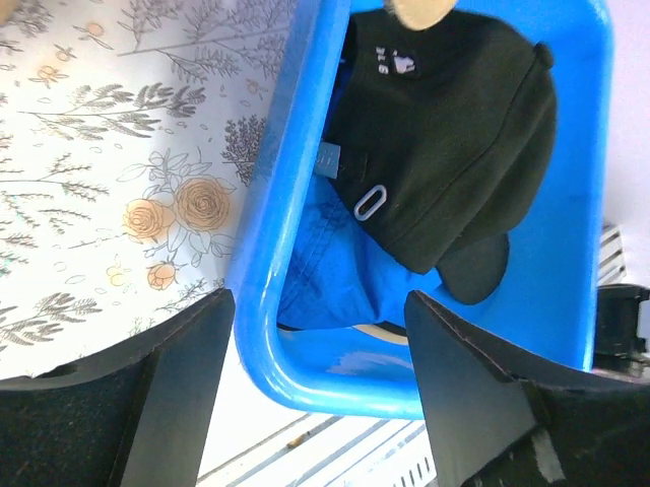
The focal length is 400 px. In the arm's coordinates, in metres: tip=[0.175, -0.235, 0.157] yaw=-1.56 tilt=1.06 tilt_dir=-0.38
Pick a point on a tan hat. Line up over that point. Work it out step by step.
Tan hat: at (416, 17)
Where the gripper would land: (283, 294)
Gap right in the image: about 0.008 m
Gap up in the image: about 0.089 m
Image right, in the arm's axes = (cos(yaw), sin(yaw)) = (cos(-1.56), sin(-1.56)) = (0.011, -1.000)
Image up, in the arm's axes = (-sin(yaw), cos(yaw)) = (1.000, 0.011)
Move = gap right * image right + gap up * image up = 0.008 * (0.011, -1.000) + 0.089 * (1.000, 0.011) = (0.089, -0.007) m
Target = tip + move = (0.175, -0.235) + (0.089, -0.007) = (0.264, -0.242) m
Length of the move = sqrt(0.089^2 + (-0.007)^2) = 0.089 m
Lined up before the move (within 0.02 m)? 0.089 >= 0.02, so no
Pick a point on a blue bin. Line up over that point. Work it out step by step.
Blue bin: at (341, 370)
Where the gripper would land: (283, 294)
Gap right in the image: about 0.043 m
Gap up in the image: about -0.041 m
Image right, in the arm's axes = (cos(yaw), sin(yaw)) = (cos(-1.56), sin(-1.56)) = (0.011, -1.000)
Image up, in the arm's axes = (-sin(yaw), cos(yaw)) = (1.000, 0.011)
Move = gap right * image right + gap up * image up = 0.043 * (0.011, -1.000) + (-0.041) * (1.000, 0.011) = (-0.041, -0.043) m
Target = tip + move = (0.175, -0.235) + (-0.041, -0.043) = (0.134, -0.278) m
Length of the move = sqrt((-0.041)^2 + (-0.043)^2) = 0.059 m
Lined up before the move (within 0.02 m)? 0.059 >= 0.02, so no
